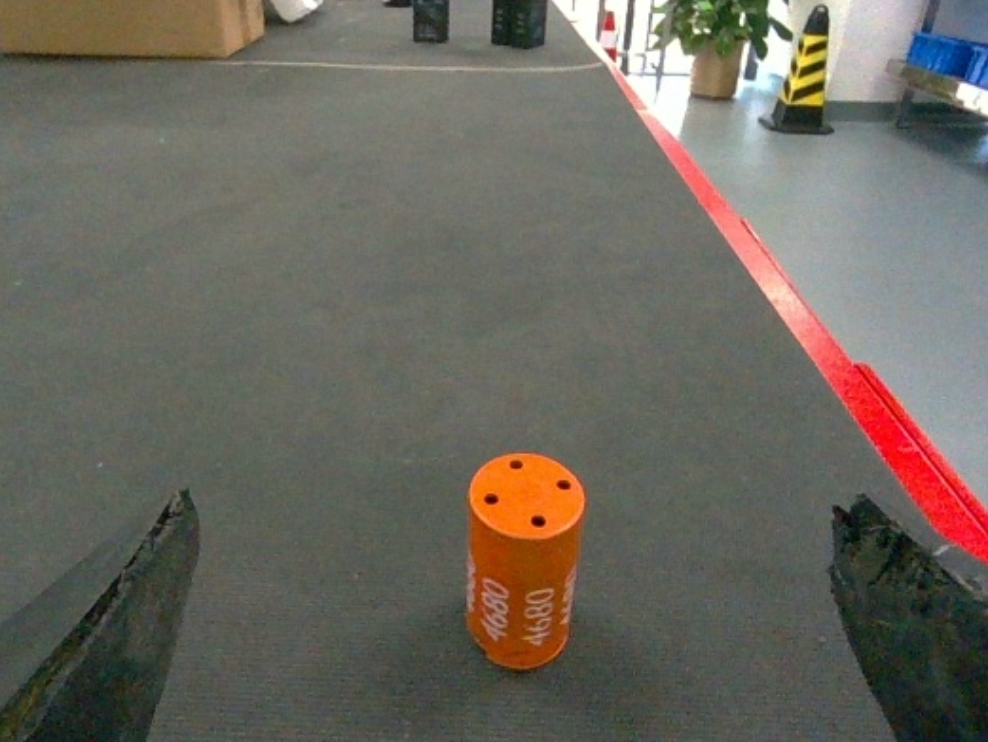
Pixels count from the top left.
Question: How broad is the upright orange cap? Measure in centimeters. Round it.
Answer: 4

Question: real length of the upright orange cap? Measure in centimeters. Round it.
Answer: 9

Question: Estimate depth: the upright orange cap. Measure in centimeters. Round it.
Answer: 27

